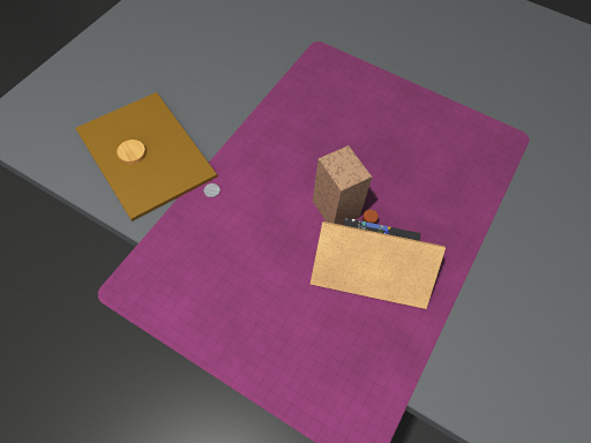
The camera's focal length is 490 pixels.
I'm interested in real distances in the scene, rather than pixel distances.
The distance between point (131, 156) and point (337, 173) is 33.6 centimeters.
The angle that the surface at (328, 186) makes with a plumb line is 0 deg.
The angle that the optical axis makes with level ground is 61 deg.
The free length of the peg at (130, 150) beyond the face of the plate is 0.9 centimeters.
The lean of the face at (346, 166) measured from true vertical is 90 deg.
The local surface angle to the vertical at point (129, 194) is 90 deg.
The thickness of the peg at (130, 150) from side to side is 4.3 centimeters.
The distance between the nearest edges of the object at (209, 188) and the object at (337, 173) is 14.5 centimeters.
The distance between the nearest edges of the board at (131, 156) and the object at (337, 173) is 15.5 centimeters.
